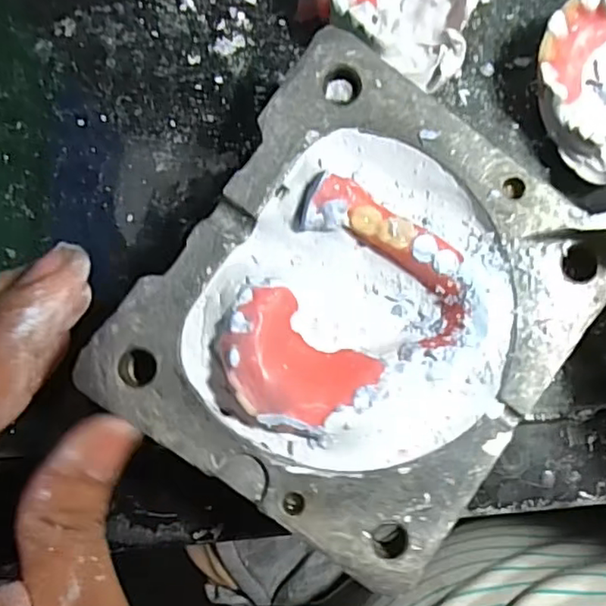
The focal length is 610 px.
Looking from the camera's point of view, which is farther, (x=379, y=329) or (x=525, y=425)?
(x=525, y=425)

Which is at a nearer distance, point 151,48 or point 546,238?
point 546,238

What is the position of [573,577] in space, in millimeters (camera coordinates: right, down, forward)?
(125, 127, 260)

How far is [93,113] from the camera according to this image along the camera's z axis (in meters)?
0.224

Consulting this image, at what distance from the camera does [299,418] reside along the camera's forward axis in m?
0.171

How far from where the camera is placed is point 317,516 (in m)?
0.172

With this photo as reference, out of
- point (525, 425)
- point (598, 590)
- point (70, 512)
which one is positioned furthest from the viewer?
point (598, 590)

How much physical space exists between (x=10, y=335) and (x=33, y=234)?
3.63 inches

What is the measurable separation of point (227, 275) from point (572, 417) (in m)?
0.136

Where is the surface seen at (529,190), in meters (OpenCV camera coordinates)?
(0.068, -0.034, 0.180)

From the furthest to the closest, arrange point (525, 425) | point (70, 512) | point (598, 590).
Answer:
point (598, 590), point (525, 425), point (70, 512)

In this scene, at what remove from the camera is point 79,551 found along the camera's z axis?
165 millimetres

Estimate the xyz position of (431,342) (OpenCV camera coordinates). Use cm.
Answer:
(3.9, 1.2, 17.8)

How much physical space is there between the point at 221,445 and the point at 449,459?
0.067 m

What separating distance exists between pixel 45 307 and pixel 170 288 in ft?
0.129

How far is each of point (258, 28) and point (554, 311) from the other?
0.143 m

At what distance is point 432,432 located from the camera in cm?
17.6

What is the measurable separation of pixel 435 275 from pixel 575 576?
18.0 cm

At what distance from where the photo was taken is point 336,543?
0.172 m

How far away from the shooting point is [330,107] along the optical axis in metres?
0.182

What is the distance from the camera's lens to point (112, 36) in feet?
0.742

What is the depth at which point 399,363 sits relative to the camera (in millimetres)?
176

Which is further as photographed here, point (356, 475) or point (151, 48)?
point (151, 48)
